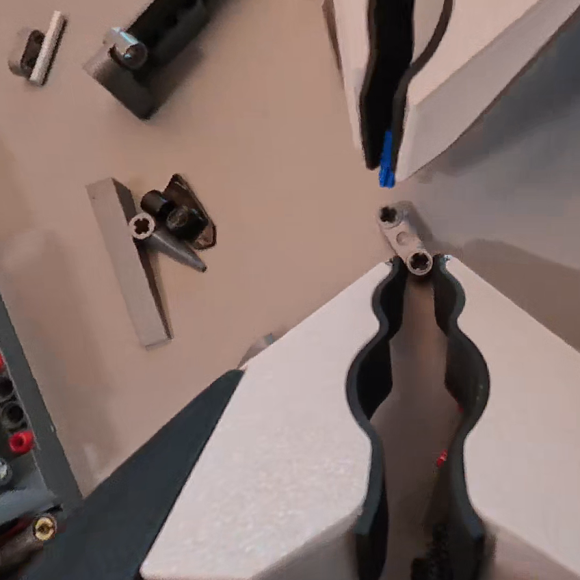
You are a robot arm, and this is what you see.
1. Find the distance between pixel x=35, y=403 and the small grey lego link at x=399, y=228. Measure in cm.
11.3 centimeters
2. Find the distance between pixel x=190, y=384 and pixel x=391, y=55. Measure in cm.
10.3 centimeters
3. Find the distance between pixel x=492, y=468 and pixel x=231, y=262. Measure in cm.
11.3 centimeters
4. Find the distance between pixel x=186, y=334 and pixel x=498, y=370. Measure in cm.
10.3 centimeters
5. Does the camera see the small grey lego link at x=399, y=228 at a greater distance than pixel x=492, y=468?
yep
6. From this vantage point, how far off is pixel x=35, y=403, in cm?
17.3 centimeters
